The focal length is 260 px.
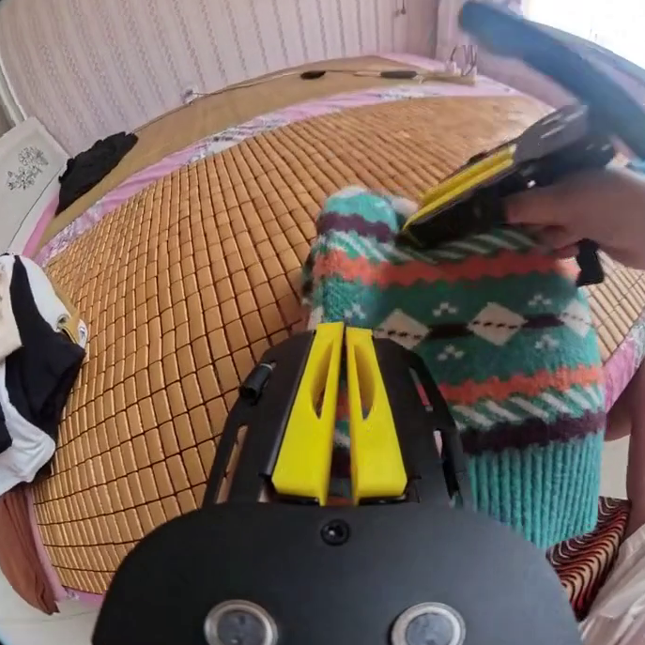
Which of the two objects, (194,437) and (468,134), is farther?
(468,134)

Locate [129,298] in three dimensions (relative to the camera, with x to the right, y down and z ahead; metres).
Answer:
(-0.341, -0.043, 0.397)

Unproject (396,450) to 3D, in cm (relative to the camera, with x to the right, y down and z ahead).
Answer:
(2.0, 3.6, 6.8)

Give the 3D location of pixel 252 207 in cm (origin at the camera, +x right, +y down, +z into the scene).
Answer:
(-13.2, -20.9, 45.4)

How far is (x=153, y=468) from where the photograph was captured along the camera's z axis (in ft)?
0.85

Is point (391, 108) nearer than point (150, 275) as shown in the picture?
No

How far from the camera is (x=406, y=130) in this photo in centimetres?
54.4

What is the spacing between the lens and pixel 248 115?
777mm

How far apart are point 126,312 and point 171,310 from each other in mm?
108

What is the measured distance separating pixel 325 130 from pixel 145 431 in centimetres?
74.5

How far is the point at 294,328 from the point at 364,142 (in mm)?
493

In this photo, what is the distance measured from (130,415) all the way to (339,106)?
0.96m

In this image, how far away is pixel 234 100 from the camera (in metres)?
0.95

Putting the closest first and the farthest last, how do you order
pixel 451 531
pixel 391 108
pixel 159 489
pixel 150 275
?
pixel 451 531 < pixel 159 489 < pixel 150 275 < pixel 391 108

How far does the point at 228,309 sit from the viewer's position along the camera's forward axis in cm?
34.5

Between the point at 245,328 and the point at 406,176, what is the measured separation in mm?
396

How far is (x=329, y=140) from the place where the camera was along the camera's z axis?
551mm

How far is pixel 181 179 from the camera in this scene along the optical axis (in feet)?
1.91

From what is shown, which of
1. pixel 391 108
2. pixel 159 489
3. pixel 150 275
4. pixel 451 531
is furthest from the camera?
pixel 391 108

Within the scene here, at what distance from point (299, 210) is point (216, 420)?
344 millimetres

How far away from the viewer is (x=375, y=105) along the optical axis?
26.04 inches

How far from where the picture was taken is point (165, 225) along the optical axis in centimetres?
48.0

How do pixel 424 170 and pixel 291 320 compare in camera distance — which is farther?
pixel 424 170
